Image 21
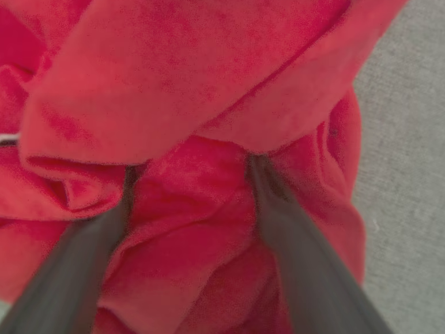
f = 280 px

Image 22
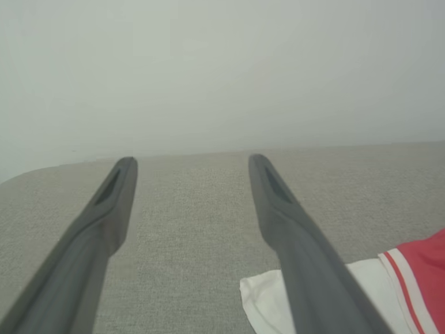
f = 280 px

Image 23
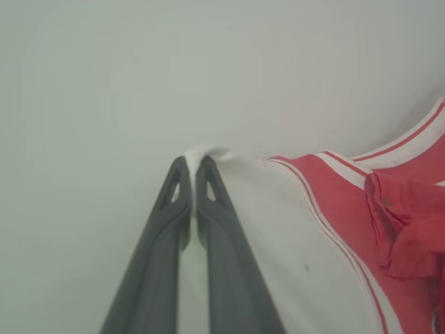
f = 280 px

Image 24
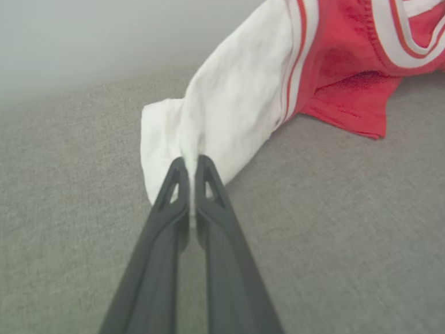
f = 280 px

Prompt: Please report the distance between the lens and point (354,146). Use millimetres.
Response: around 216 millimeters

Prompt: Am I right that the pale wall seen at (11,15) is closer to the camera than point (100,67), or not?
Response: yes

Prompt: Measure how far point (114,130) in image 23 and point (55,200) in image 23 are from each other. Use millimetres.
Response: around 76 millimeters

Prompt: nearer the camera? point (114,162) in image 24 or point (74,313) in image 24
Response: point (74,313) in image 24

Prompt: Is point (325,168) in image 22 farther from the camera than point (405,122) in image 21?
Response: yes

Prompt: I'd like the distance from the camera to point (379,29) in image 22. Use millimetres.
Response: around 535 millimeters

